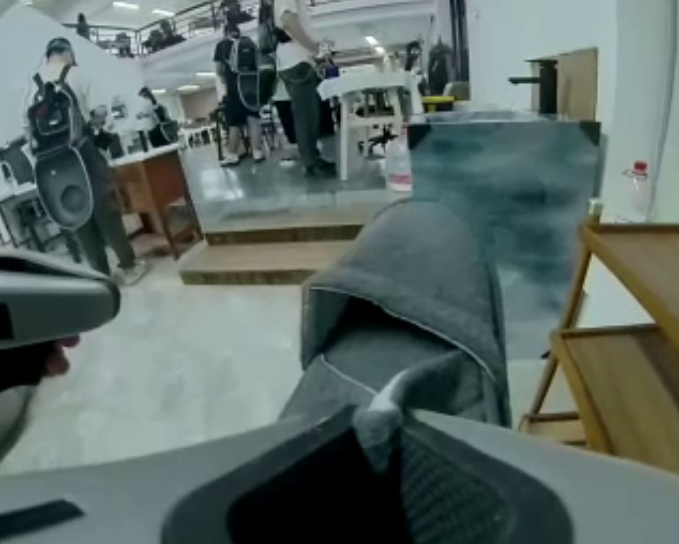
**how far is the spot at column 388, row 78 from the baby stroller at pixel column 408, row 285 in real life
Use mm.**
2187mm

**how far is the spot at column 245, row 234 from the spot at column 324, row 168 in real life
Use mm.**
1034mm

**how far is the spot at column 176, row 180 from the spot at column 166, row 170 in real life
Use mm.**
132mm

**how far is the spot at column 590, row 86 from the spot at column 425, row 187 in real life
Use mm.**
572mm

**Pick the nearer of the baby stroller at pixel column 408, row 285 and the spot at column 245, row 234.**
the baby stroller at pixel column 408, row 285

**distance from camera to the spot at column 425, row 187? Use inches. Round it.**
32in

